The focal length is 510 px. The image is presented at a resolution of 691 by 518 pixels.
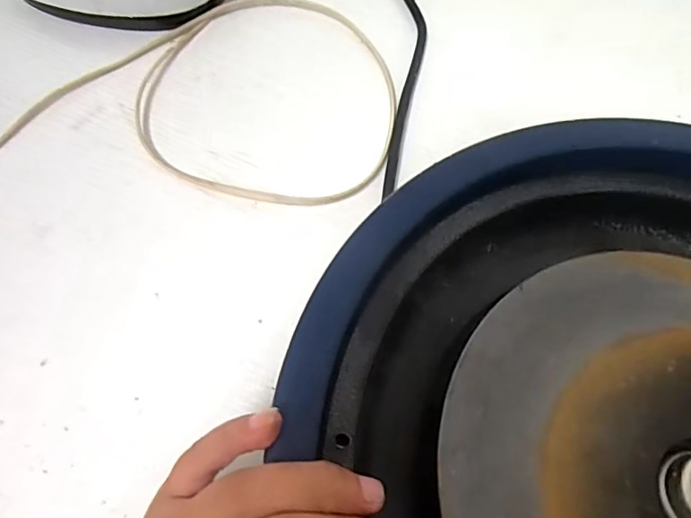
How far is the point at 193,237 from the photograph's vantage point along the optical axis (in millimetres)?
296

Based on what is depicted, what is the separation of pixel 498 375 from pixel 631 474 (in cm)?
5.2

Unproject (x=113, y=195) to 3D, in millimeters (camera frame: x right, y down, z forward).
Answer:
(-145, -40, 304)

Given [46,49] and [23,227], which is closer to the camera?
[23,227]

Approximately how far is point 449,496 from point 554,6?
38.2cm

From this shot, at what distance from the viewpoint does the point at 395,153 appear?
0.323 m

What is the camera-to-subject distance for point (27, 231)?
0.940 feet

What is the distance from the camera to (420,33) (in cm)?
36.6

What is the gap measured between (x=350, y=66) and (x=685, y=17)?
26.6 centimetres

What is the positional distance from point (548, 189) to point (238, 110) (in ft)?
0.679

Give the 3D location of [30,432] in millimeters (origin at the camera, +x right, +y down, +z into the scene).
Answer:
(-158, 86, 247)

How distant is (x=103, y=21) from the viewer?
1.114 ft

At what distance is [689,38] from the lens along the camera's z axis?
39.1 centimetres

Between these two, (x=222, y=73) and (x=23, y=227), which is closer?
(x=23, y=227)

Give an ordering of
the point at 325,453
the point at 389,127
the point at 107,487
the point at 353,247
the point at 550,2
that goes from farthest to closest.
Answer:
the point at 550,2 > the point at 389,127 > the point at 107,487 > the point at 353,247 > the point at 325,453

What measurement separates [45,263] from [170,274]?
71mm

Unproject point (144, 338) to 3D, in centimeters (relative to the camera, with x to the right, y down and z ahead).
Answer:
(-11.0, 4.2, 27.1)

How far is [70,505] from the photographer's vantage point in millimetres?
234

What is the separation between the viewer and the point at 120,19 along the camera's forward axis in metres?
0.336

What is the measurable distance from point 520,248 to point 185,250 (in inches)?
7.20

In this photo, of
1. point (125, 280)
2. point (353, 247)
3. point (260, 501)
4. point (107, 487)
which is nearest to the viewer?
point (260, 501)

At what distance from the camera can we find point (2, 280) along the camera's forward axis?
0.894ft

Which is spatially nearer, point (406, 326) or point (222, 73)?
point (406, 326)
